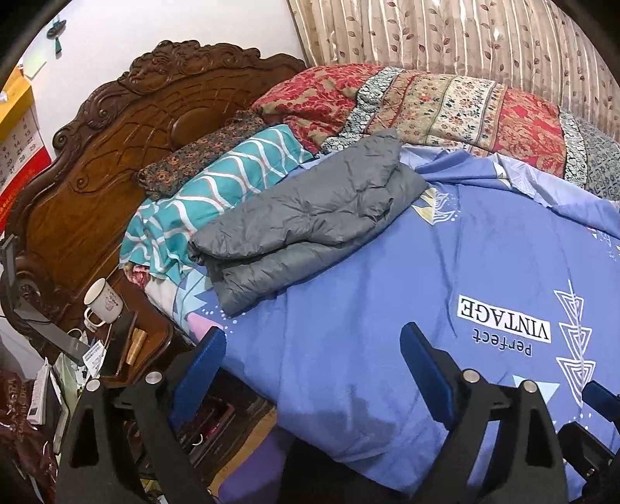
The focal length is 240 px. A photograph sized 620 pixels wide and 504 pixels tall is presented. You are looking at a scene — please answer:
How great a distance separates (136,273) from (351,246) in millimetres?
583

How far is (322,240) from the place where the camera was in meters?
0.369

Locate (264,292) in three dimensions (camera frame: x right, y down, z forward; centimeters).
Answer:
(-6.9, 4.4, 35.4)

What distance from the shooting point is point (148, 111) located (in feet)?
1.781

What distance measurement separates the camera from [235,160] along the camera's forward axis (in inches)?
21.45

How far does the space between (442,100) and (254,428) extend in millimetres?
1230

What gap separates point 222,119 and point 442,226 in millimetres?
890

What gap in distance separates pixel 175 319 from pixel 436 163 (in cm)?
68.1

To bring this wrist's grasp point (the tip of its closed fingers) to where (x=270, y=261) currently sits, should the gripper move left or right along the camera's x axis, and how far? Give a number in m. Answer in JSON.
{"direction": "left", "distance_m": 0.060}

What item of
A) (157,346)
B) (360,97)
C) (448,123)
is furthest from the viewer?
(360,97)

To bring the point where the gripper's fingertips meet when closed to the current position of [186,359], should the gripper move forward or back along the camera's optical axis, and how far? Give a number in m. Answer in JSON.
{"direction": "back", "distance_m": 0.050}

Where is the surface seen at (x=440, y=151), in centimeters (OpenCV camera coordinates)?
(32.8, -28.3, 49.2)

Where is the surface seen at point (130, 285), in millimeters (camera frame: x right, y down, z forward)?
(-513, 62, 538)

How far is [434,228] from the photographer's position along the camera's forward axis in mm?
385

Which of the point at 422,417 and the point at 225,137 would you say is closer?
the point at 422,417

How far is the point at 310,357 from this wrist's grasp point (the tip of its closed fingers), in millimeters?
174

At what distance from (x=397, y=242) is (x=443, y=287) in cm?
11.8

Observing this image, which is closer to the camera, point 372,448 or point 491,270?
point 372,448

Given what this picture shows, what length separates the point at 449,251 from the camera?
1.109ft

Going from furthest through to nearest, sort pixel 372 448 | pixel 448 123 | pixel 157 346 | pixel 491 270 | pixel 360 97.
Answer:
pixel 360 97 → pixel 448 123 → pixel 157 346 → pixel 491 270 → pixel 372 448

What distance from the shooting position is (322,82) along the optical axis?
2.162ft

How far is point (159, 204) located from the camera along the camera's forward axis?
1.729 feet

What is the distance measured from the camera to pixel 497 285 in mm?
271

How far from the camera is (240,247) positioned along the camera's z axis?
1.150 ft

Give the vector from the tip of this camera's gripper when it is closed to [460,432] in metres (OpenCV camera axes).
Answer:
(0.042, 0.012, -0.087)

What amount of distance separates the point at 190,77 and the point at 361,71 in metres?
0.650

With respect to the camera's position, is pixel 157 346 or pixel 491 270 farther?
pixel 157 346
